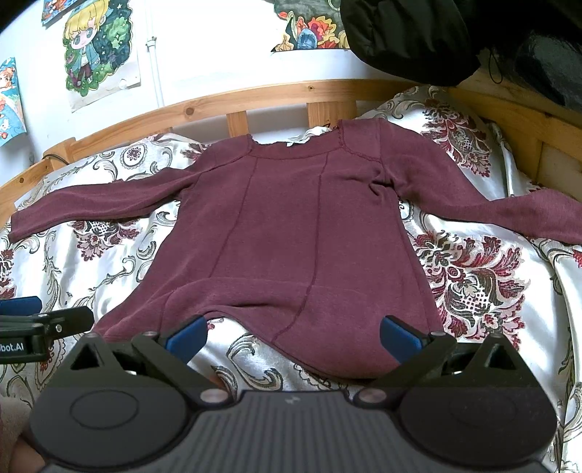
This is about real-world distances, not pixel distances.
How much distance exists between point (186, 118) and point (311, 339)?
1.895 ft

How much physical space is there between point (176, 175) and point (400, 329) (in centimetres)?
51.5

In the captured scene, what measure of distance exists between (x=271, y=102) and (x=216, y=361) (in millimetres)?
560

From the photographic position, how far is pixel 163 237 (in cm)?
39.8

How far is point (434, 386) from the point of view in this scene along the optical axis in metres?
0.05

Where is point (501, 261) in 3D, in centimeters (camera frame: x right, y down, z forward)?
(23.1, 0.9, 23.4)

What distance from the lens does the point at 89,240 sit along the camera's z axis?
37.3 centimetres

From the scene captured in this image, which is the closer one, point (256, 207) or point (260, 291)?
point (260, 291)

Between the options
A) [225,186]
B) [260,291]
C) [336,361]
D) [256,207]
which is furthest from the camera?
[225,186]

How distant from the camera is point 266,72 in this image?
1.852 feet

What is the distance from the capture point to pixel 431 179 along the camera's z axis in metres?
0.34

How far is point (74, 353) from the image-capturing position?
0.199 feet

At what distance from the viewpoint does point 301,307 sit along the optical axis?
25.2 cm

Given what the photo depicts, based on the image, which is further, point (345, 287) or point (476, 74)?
point (476, 74)

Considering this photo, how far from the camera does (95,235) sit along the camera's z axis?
383mm

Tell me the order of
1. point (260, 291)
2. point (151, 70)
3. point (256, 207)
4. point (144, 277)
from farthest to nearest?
point (151, 70) → point (256, 207) → point (144, 277) → point (260, 291)

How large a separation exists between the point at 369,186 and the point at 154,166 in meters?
0.45

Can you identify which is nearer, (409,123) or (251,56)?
(409,123)

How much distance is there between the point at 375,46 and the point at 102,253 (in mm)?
567

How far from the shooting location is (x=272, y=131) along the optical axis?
24.65 inches

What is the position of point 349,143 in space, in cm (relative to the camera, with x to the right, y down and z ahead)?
(10.5, -21.0, 47.6)

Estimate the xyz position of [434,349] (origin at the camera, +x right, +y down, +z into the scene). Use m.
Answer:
(0.046, 0.032, 0.076)

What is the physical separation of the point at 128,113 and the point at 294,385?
0.76 meters
